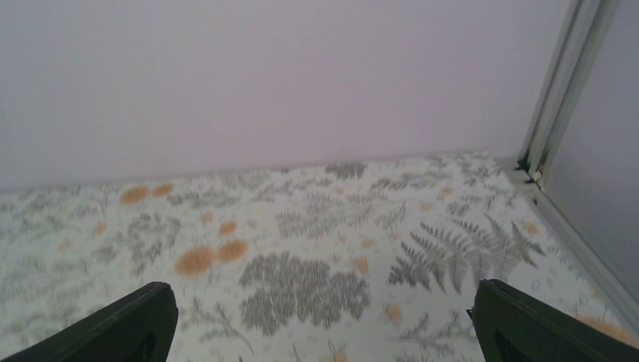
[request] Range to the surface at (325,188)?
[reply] Roughly 42.4cm
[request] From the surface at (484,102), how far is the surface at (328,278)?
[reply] Roughly 30.0cm
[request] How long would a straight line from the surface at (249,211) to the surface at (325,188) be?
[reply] Roughly 10.2cm
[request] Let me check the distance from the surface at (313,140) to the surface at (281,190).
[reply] Roughly 8.2cm
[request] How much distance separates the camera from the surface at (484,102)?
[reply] Roughly 41.4cm
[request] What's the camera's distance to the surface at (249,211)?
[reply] Roughly 40.3cm
